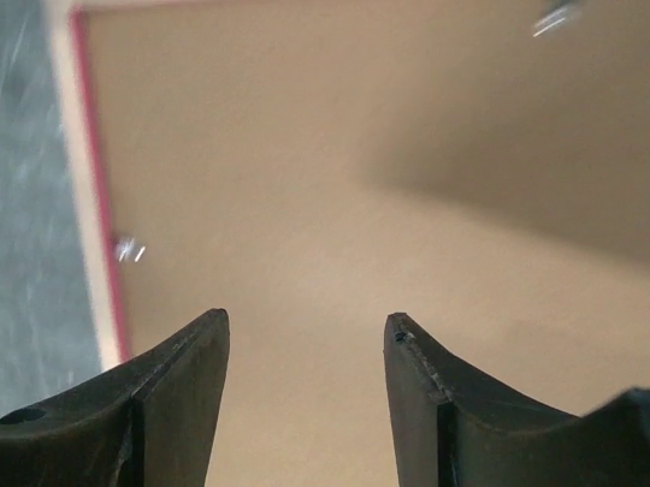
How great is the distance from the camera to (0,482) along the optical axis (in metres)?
0.048

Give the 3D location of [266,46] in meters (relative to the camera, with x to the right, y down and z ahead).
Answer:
(-0.022, -0.075, 0.200)

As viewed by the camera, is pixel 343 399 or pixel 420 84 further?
pixel 343 399

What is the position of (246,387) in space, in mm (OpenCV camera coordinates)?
(-39, 71, 254)

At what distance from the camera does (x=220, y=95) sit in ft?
0.702

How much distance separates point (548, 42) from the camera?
16.4 centimetres

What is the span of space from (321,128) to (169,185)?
0.080m

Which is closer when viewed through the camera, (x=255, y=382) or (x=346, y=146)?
(x=346, y=146)

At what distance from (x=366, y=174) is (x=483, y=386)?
0.123 meters

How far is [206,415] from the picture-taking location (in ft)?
0.402

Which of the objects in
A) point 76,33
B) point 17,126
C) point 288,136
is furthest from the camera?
point 17,126

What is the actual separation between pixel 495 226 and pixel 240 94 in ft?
0.365

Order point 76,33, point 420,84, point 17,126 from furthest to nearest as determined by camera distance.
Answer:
point 17,126 → point 76,33 → point 420,84

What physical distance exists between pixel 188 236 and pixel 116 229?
0.043 meters

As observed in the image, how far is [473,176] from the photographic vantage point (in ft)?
0.603

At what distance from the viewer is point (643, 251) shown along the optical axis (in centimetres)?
16.9

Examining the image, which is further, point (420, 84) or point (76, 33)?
point (76, 33)

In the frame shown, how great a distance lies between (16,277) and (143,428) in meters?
0.287

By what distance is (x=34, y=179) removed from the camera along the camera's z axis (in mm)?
288

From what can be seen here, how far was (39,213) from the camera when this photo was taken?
29.5cm

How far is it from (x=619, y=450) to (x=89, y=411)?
0.224 feet

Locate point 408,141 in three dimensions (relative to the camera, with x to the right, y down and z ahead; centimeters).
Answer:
(3.0, -3.7, 18.9)

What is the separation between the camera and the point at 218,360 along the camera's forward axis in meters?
0.135
